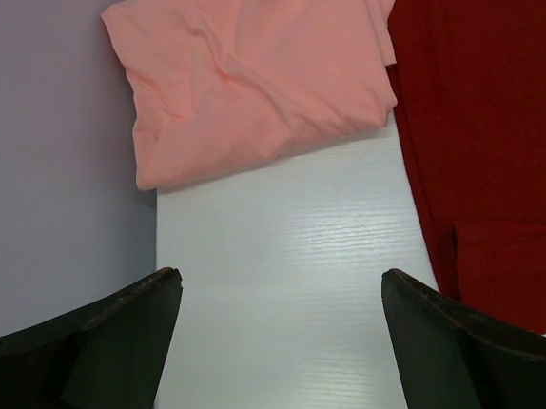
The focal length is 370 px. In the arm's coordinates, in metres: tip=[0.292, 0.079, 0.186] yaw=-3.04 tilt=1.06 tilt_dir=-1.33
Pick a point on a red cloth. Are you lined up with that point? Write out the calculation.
Red cloth: at (492, 76)
Going straight down, the gripper lands at: (338, 282)
Error right in the picture ≈ 0.133 m
Error up in the picture ≈ 0.165 m
Picture right, in the arm's axes = (cos(yaw), sin(yaw)) = (cos(-3.04), sin(-3.04)) = (-0.995, -0.101)
Picture up, in the arm's axes = (-sin(yaw), cos(yaw)) = (0.101, -0.995)
Move = error right × picture right + error up × picture up = 0.133 × (-0.995, -0.101) + 0.165 × (0.101, -0.995) = (-0.116, -0.178) m
New position = tip + move = (0.292, 0.079) + (-0.116, -0.178) = (0.176, -0.099) m
Length of the move = √((-0.116)² + (-0.178)²) = 0.212 m
Lined up (within 0.02 m)? 0.212 ≥ 0.02, so no
